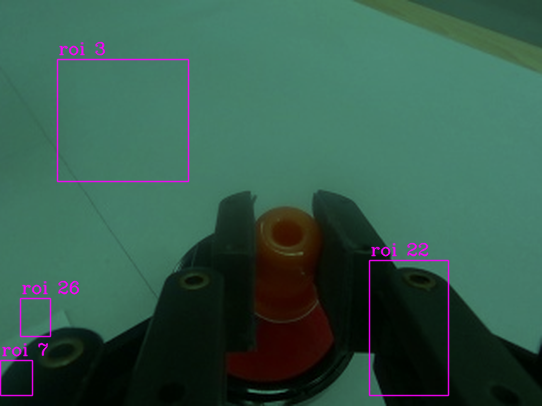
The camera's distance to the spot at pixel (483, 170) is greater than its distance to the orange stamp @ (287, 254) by 4 inches.
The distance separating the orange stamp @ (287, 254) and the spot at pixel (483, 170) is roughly 6 inches.
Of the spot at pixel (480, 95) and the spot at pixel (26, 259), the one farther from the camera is the spot at pixel (480, 95).
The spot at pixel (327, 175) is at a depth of 8 inches.
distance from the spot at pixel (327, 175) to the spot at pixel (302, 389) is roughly 4 inches
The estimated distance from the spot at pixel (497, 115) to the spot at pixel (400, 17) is 7 inches.
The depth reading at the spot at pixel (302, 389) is 4 inches.
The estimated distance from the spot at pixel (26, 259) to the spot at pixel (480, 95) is 11 inches.
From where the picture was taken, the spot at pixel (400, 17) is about 14 inches away.
